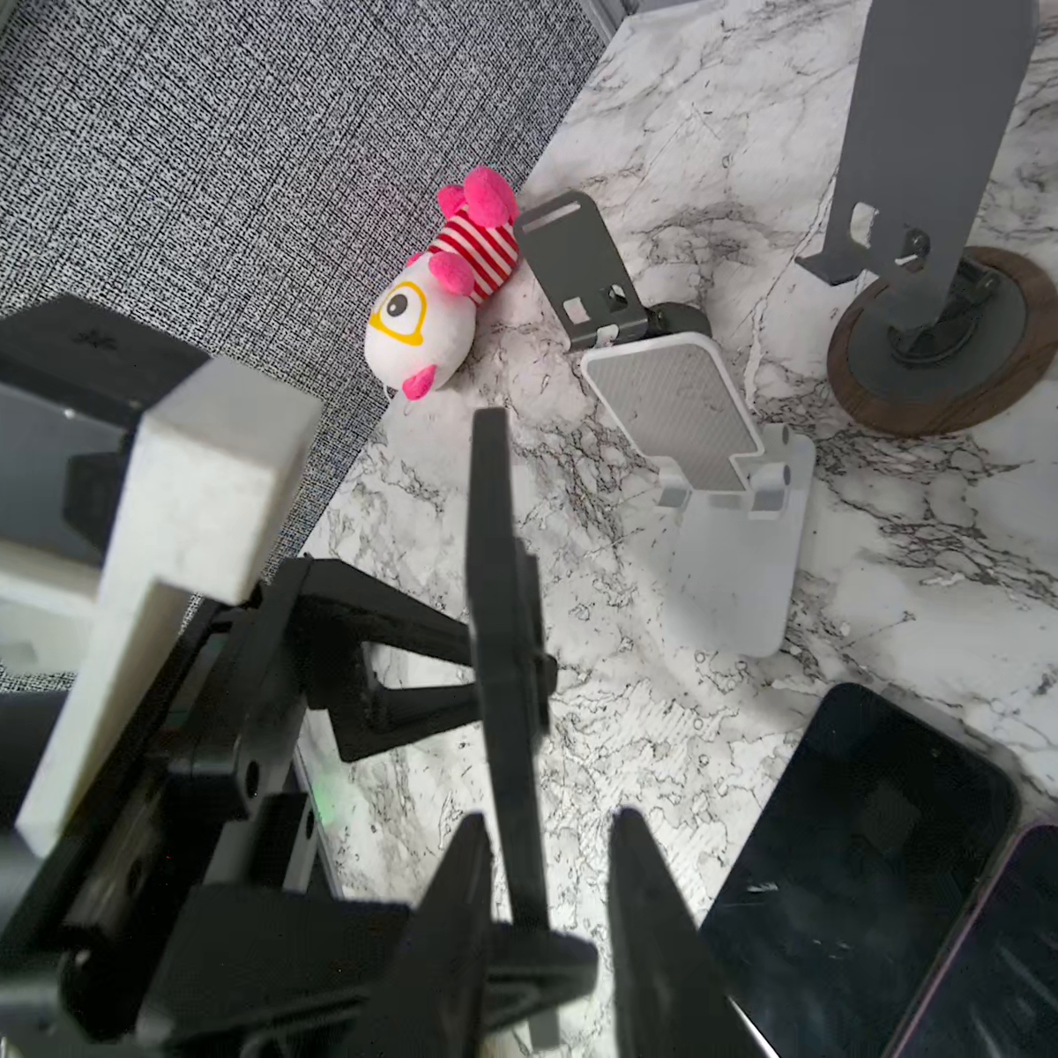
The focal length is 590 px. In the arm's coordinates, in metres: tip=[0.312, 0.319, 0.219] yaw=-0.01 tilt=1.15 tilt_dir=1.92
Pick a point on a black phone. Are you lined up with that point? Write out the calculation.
Black phone: at (882, 831)
Going straight down, the gripper lands at: (857, 875)
Gap right in the image ≈ 0.013 m
Gap up in the image ≈ 0.013 m
Image right, in the arm's axes = (cos(yaw), sin(yaw)) = (cos(-0.01), sin(-0.01)) = (1.000, -0.010)
Image up, in the arm's axes = (-sin(yaw), cos(yaw)) = (0.010, 1.000)
Move = gap right * image right + gap up * image up = 0.013 * (1.000, -0.010) + 0.013 * (0.010, 1.000) = (0.013, 0.013) m
New position = tip + move = (0.312, 0.319) + (0.013, 0.013) = (0.325, 0.332) m
Distance to move = sqrt(0.013^2 + 0.013^2) = 0.018 m
Lined up (within 0.02 m)? 0.018 < 0.02, so yes
